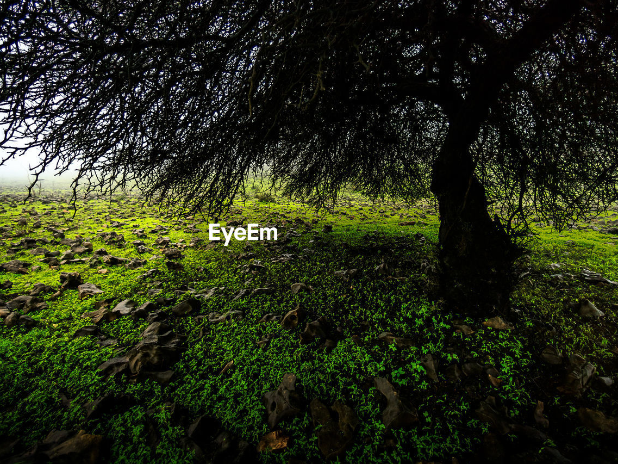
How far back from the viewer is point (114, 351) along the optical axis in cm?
204

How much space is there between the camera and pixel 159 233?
19.7ft

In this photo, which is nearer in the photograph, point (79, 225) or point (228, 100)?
point (228, 100)

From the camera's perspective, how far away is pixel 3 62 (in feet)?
5.91

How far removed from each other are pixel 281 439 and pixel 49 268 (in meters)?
4.75

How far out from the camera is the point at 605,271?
3.53 meters

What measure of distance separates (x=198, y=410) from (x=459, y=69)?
5.05 m

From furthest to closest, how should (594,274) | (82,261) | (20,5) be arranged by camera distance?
(82,261)
(594,274)
(20,5)

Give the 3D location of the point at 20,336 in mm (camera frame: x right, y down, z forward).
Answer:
(-2838, 1020, 2124)

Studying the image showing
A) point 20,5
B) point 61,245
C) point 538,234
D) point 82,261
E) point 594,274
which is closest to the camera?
point 20,5

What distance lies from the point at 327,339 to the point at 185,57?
9.44 ft

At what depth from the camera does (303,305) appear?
108 inches

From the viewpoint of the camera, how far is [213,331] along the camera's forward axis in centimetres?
232

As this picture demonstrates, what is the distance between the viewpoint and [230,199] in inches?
117

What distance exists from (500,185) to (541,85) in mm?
1522

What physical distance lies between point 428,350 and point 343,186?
15.5 feet

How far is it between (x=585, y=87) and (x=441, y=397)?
3.35m

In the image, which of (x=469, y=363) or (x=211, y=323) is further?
(x=211, y=323)

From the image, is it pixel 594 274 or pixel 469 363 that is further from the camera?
pixel 594 274

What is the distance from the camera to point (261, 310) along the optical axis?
2.65 meters

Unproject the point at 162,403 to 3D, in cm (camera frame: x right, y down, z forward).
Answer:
(-105, 122, 160)

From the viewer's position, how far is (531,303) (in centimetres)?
263

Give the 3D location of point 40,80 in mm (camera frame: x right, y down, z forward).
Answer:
(-2783, -1571, 2247)
